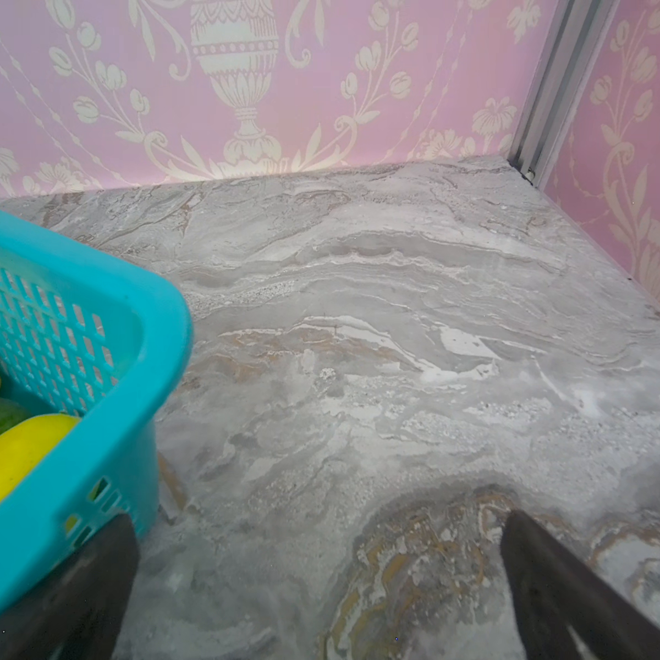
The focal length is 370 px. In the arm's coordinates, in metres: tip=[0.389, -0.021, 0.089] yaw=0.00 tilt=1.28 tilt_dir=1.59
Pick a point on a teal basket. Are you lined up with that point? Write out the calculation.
Teal basket: at (80, 326)
Where the gripper would land if it went straight down: (323, 613)
Offset right in the picture ≈ -0.091 m
Offset up in the picture ≈ 0.068 m
Picture right, in the arm's axes = (cos(yaw), sin(yaw)) = (cos(0.00), sin(0.00)) = (1.000, 0.000)
Picture up, in the arm's axes = (-sin(yaw), cos(yaw)) = (0.000, 1.000)
Move = offset right * picture right + offset up * picture up = -0.091 * (1.000, 0.000) + 0.068 * (0.000, 1.000) = (-0.091, 0.068) m
Goal = tip + move = (0.389, -0.021) + (-0.091, 0.068) = (0.298, 0.047) m
Distance to move = sqrt((-0.091)^2 + 0.068^2) = 0.114 m
Lined up (within 0.02 m)? 0.114 >= 0.02, so no
